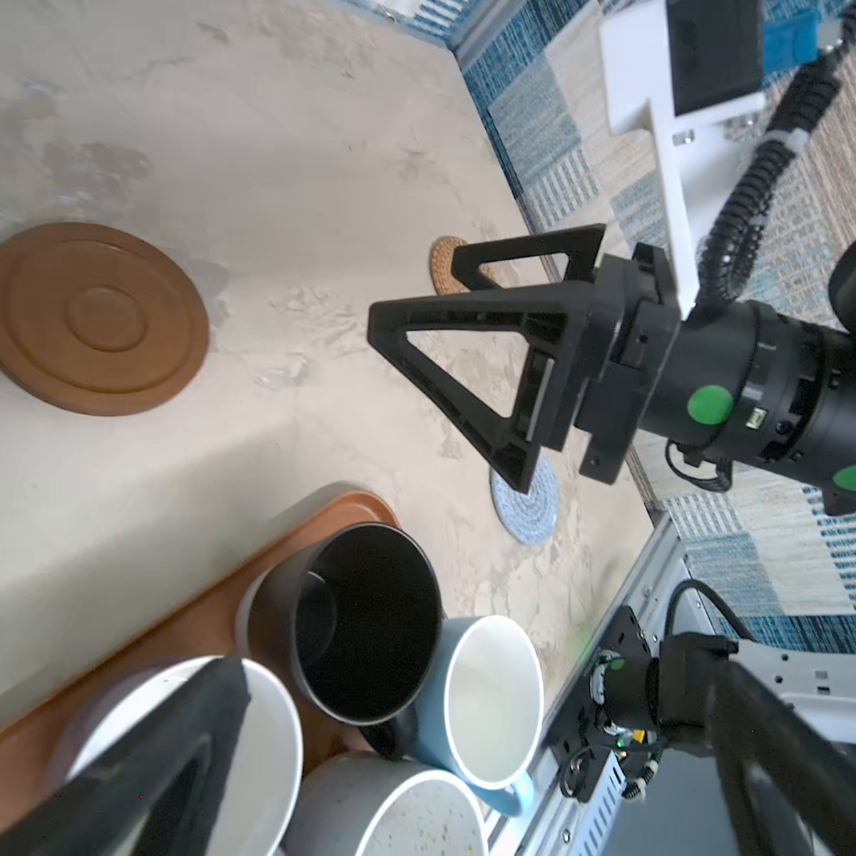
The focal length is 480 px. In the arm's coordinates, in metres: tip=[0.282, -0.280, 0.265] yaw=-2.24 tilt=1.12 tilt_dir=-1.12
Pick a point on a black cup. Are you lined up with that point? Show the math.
Black cup: pixel (347, 601)
Where the gripper would land if it went straight down: (154, 686)
Offset right in the picture ≈ 0.094 m
Offset up in the picture ≈ 0.045 m
Picture right, in the arm's axes = (cos(yaw), sin(yaw)) = (cos(-2.24), sin(-2.24)) = (-0.620, -0.784)
Picture up, in the arm's axes = (-sin(yaw), cos(yaw)) = (0.784, -0.620)
Move = offset right × picture right + offset up × picture up = 0.094 × (-0.620, -0.784) + 0.045 × (0.784, -0.620) = (-0.023, -0.102) m
New position = tip + move = (0.282, -0.280) + (-0.023, -0.102) = (0.259, -0.382) m
Distance to move = √((-0.023)² + (-0.102)²) = 0.105 m
Lined up (within 0.02 m)? 0.105 ≥ 0.02, so no
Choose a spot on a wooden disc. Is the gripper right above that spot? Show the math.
Wooden disc: pixel (90, 313)
Where the gripper would land if it went straight down: (154, 686)
Offset right in the picture ≈ -0.085 m
Offset up in the picture ≈ 0.180 m
Picture right, in the arm's axes = (cos(yaw), sin(yaw)) = (cos(-2.24), sin(-2.24)) = (-0.620, -0.784)
Picture up, in the arm's axes = (-sin(yaw), cos(yaw)) = (0.784, -0.620)
Move = offset right × picture right + offset up × picture up = -0.085 × (-0.620, -0.784) + 0.180 × (0.784, -0.620) = (0.194, -0.045) m
New position = tip + move = (0.282, -0.280) + (0.194, -0.045) = (0.476, -0.325) m
Distance to move = √(0.194² + (-0.045)²) = 0.199 m
Lined up (within 0.02 m)? 0.199 ≥ 0.02, so no
